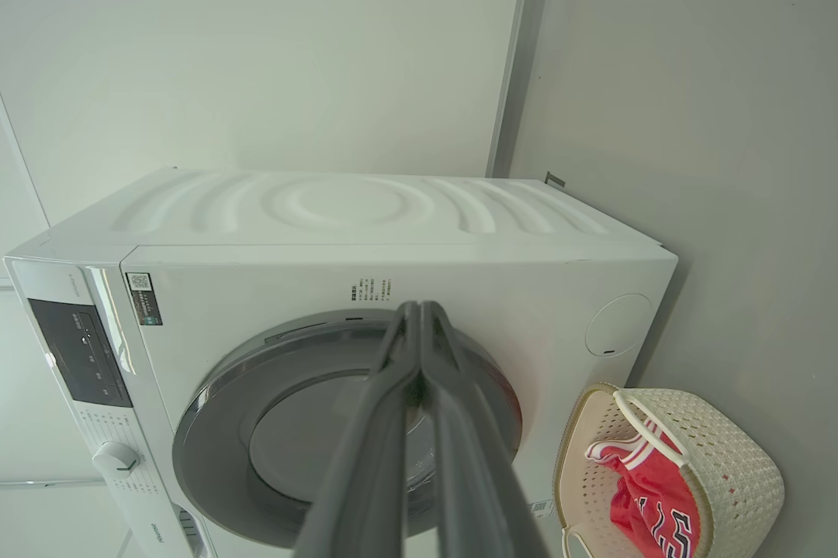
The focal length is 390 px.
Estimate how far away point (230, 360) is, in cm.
43.4
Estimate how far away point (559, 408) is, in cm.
55.8
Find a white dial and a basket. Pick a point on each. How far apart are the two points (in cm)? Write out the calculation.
White dial: pixel (115, 459), depth ≈ 49.4 cm
Basket: pixel (728, 471), depth ≈ 37.6 cm
Offset in the image plane ≈ 70.7 cm
Depth offset = 49.4 - 37.6 = 11.8 cm
Straight-line distance = √(offset in the image plane² + depth offset²) = √(70.7² + 11.8²) = 71.7 cm
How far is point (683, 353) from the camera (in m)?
0.51
